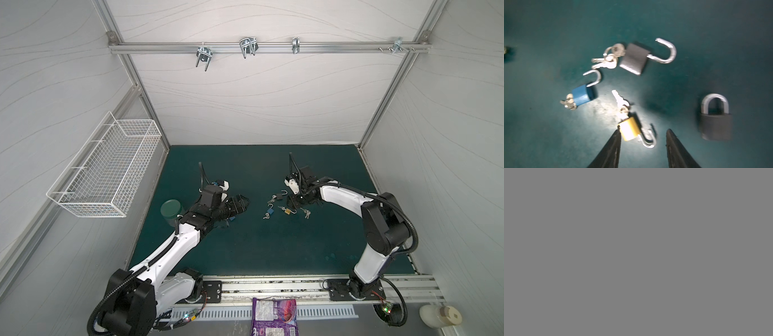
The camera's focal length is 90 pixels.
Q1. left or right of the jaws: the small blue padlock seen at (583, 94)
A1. Left

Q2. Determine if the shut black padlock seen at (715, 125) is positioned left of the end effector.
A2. No

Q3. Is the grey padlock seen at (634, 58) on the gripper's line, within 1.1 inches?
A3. No

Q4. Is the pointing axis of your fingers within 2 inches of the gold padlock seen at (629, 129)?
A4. Yes

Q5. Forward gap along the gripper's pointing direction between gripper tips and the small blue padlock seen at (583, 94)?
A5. Approximately 2.0 inches

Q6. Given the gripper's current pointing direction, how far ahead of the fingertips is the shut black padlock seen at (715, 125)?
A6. Approximately 0.5 inches

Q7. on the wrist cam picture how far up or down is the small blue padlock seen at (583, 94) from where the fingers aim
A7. Up 0.4 inches

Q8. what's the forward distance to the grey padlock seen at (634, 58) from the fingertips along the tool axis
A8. Approximately 2.2 inches

